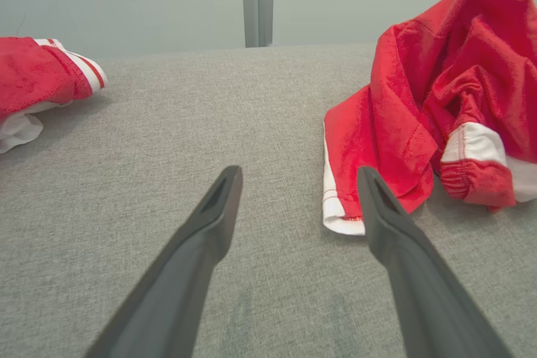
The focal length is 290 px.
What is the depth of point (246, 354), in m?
0.128
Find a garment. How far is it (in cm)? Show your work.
Location: (465, 112)
Opposite edges: (425, 11), (459, 199)
Size in pixels = √((459 - 425)² + (199 - 11)²) = 191 px
True size ≈ 12.3 cm
Depth = focal length × true size / size in pixels = 290 × 12.3 / 191 = 18.7 cm
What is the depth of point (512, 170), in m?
0.171
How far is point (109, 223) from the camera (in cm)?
16.4
